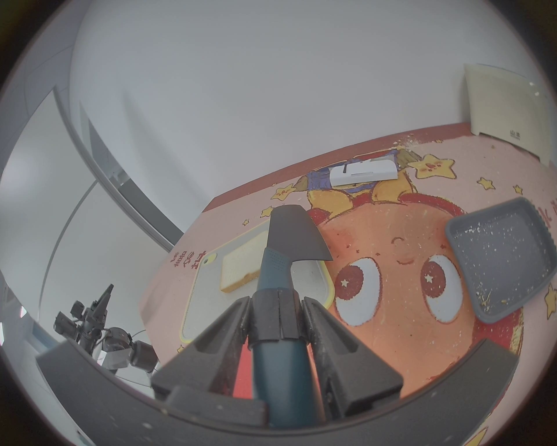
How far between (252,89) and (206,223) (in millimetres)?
462

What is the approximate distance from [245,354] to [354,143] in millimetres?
497

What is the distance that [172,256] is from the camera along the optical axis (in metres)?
0.49

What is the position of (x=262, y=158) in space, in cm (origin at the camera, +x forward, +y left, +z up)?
(50.1, 5.5, 22.3)

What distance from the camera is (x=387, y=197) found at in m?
0.19

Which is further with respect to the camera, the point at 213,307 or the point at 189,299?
the point at 189,299

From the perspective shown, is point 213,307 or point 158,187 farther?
point 158,187

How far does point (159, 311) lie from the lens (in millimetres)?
277

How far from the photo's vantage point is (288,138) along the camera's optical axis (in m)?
0.42

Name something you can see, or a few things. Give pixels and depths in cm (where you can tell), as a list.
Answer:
- cream toaster (508, 111)
- grey cutting board (199, 296): 24.1 cm
- knife (296, 233)
- dark grey square plate (502, 256)

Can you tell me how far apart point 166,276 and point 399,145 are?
72.6 centimetres

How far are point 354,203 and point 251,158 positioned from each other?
417 millimetres

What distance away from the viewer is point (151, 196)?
1040mm

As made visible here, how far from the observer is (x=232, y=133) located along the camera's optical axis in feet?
1.51

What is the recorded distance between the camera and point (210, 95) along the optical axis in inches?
14.55

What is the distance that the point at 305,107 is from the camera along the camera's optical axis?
0.34 m

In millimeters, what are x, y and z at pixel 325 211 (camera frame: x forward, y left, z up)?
(236, -76, 19)

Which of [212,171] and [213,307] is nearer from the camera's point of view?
[213,307]
